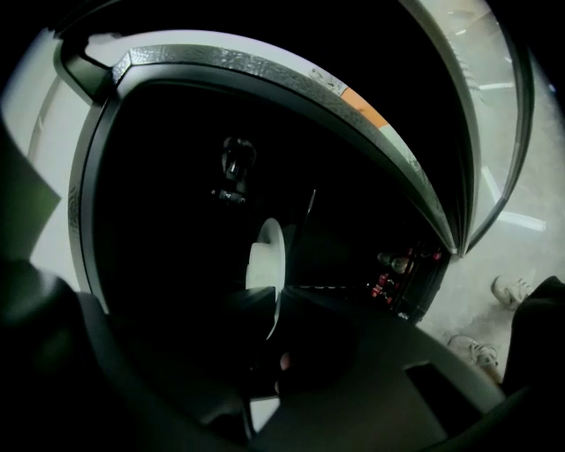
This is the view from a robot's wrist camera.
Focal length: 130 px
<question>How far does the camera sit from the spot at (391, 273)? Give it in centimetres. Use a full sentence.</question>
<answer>The spot at (391, 273) sits 44.9 cm from the camera.</answer>
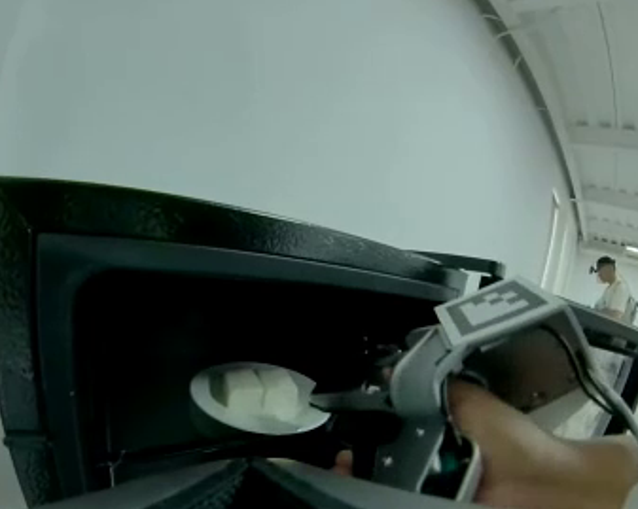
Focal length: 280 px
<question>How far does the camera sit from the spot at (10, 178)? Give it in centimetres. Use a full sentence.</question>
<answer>The spot at (10, 178) sits 6.4 cm from the camera.</answer>
